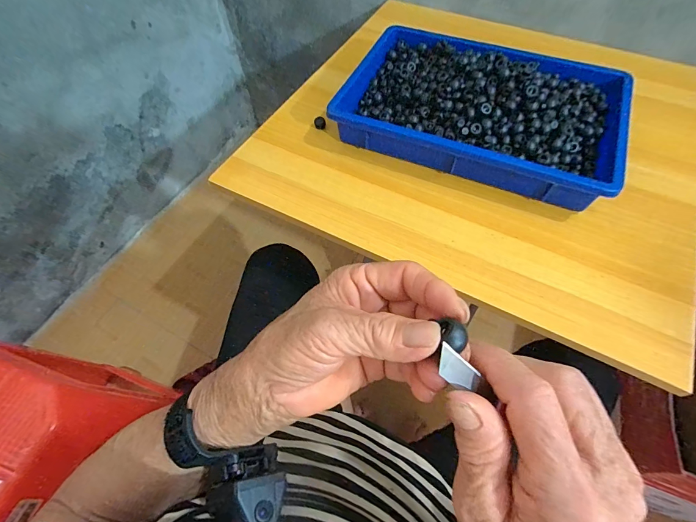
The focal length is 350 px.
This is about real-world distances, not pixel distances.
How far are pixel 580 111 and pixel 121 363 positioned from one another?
3.547 feet

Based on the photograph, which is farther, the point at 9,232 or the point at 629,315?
the point at 9,232

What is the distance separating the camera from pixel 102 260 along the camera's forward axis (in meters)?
1.01

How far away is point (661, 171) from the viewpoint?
0.46m

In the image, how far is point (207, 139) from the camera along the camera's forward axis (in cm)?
116.5

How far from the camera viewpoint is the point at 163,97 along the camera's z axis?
95.0cm

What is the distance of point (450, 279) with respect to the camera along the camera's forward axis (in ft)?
1.32

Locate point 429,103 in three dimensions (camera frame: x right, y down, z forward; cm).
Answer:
(11.4, -21.9, 48.7)

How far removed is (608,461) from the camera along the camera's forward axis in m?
0.14

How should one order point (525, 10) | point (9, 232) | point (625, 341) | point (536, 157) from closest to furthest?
point (625, 341) < point (536, 157) < point (525, 10) < point (9, 232)

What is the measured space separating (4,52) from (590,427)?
1009mm

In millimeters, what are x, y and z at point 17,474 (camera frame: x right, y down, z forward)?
(-334, 216, 353)

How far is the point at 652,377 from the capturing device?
0.35 m

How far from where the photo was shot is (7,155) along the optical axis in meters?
0.72

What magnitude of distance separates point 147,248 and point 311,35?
30.26 inches

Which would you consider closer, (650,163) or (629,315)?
(629,315)

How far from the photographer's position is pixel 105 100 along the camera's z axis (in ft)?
2.74

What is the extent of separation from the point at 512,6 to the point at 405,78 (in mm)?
324

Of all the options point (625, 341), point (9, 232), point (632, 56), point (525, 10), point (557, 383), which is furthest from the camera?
point (9, 232)

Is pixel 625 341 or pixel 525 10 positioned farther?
pixel 525 10

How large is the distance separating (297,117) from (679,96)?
579mm

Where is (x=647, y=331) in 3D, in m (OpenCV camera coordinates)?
(0.310, 0.073, 0.361)

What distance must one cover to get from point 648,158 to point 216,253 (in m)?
0.97
